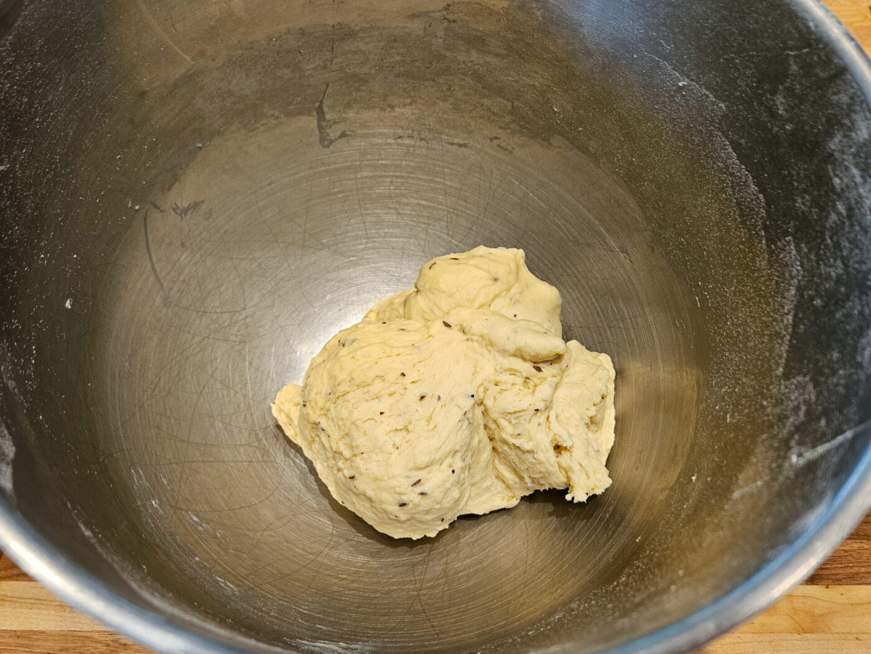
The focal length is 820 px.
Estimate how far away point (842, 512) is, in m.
0.253
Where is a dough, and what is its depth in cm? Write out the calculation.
Position in the image: (455, 400)
Opposite edges: (293, 440), (609, 361)
Size in pixels = sqrt((609 - 293)^2 + (440 - 361)^2) = 326 px
Physical size ≈ 13.0 cm
Depth = focal length * physical size / size in pixels = 820 * 13.0 / 326 = 32.7 cm
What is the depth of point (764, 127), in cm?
32.2
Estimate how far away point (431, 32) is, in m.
0.367
